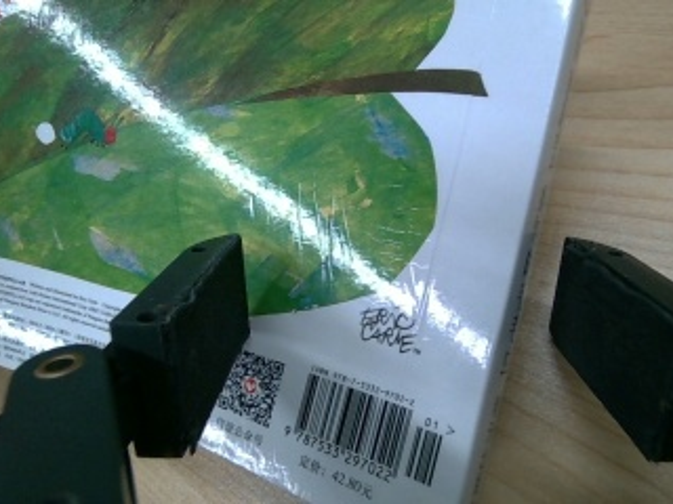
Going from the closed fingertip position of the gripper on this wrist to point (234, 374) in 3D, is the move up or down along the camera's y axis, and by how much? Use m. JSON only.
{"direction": "down", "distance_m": 0.018}

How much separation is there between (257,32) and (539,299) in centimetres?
9.0

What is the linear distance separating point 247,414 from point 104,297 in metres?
0.042

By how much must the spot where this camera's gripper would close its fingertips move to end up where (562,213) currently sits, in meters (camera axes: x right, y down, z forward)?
(0.045, -0.017, 0.007)

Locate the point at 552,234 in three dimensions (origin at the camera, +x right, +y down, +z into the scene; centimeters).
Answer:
(5.7, -0.5, 11.7)

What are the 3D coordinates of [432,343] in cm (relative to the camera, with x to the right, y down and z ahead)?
(1.7, 1.7, 8.2)

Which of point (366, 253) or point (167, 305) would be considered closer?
point (167, 305)

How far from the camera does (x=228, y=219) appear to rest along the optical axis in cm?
9.8

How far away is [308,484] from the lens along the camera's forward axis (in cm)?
8.5

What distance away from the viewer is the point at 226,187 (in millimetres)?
99

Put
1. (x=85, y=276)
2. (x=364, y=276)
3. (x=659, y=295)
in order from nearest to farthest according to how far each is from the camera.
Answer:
(x=659, y=295)
(x=364, y=276)
(x=85, y=276)

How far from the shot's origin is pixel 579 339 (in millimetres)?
82

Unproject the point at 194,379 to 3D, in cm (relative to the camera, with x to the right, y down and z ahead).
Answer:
(-2.1, 1.9, 6.9)

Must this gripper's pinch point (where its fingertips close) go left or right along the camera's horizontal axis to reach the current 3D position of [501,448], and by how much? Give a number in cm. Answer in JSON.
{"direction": "right", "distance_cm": 2.1}

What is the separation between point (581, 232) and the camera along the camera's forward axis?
114 mm

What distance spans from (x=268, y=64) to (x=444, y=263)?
5.7cm

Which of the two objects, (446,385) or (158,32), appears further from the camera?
(158,32)

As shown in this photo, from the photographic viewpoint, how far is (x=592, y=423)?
93mm

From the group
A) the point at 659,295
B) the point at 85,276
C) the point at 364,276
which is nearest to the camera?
the point at 659,295

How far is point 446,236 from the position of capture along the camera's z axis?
0.084 meters

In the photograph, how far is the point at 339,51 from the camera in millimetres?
95

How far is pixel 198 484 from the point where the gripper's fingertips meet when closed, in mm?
75

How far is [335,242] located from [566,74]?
5.6cm

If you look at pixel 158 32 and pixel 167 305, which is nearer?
pixel 167 305

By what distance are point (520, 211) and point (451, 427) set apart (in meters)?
0.040

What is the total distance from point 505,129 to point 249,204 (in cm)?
5.4

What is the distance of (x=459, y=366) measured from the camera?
0.263 feet
